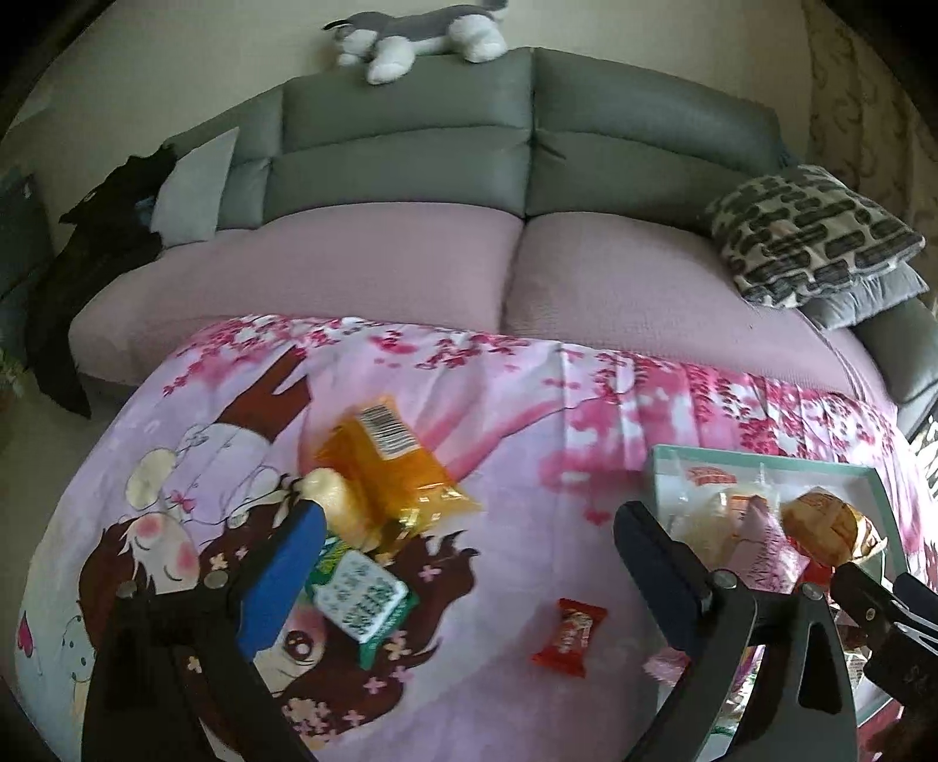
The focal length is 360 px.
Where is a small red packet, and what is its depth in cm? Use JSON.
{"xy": [561, 655], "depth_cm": 14.4}
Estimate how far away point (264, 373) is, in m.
0.307
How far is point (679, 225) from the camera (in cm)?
68.2
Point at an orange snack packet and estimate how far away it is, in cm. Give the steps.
Position in the image: (373, 448)
Edge pixels: (354, 413), (426, 529)
Apparent size = sqrt((426 - 354)**2 + (529 - 413)**2) = 137 px
Actual size ~ 8.3 cm
Depth = focal length * actual size / apparent size = 360 * 8.3 / 137 = 21.8 cm
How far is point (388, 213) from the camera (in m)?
0.701
